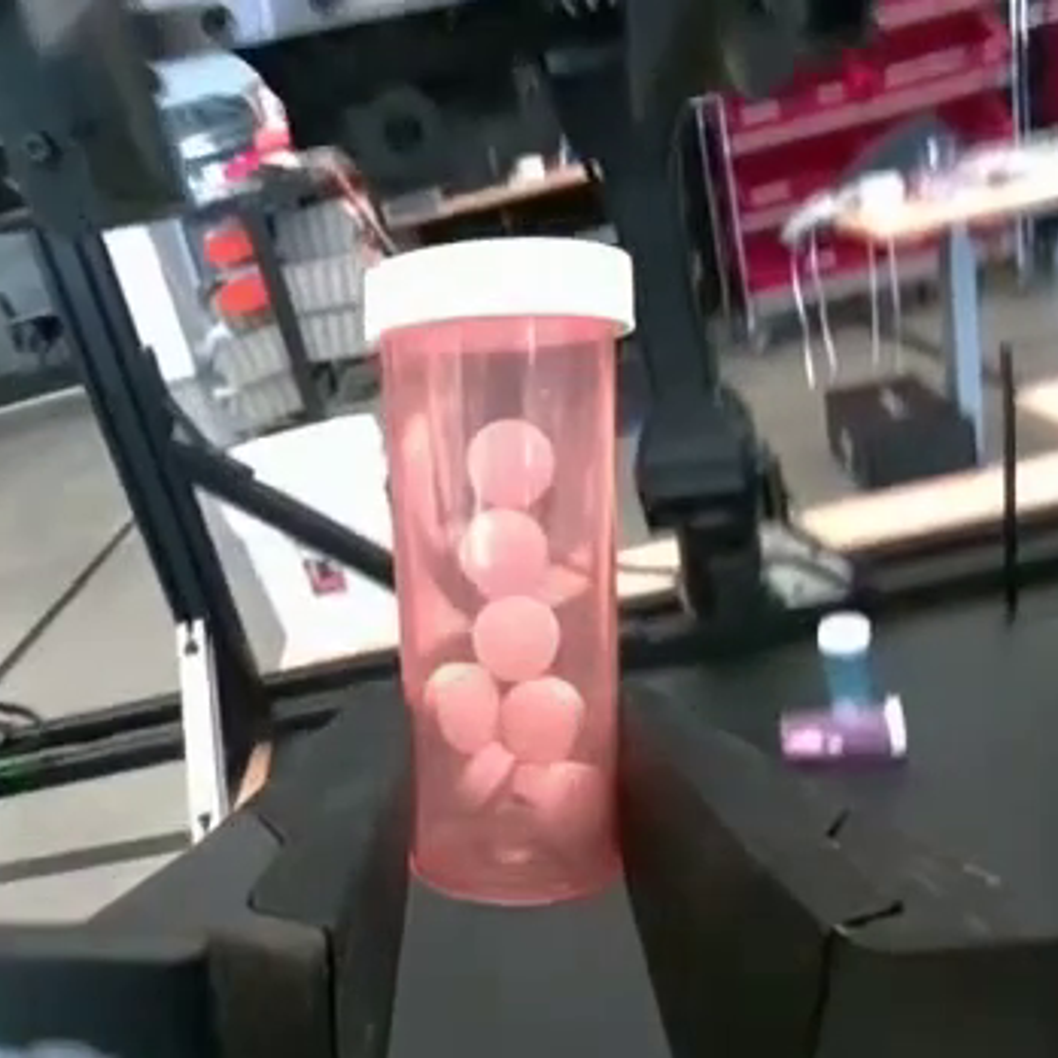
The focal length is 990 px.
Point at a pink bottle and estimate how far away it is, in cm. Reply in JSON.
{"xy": [497, 314], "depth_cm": 9.5}
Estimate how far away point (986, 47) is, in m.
3.762
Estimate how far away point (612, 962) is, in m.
0.454
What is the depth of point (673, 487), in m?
0.642
